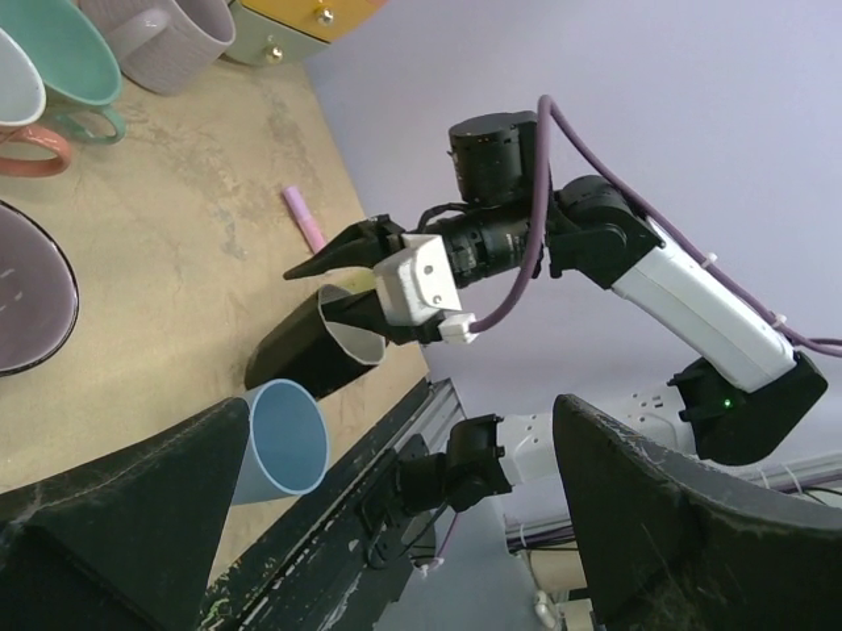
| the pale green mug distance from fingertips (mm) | 390 |
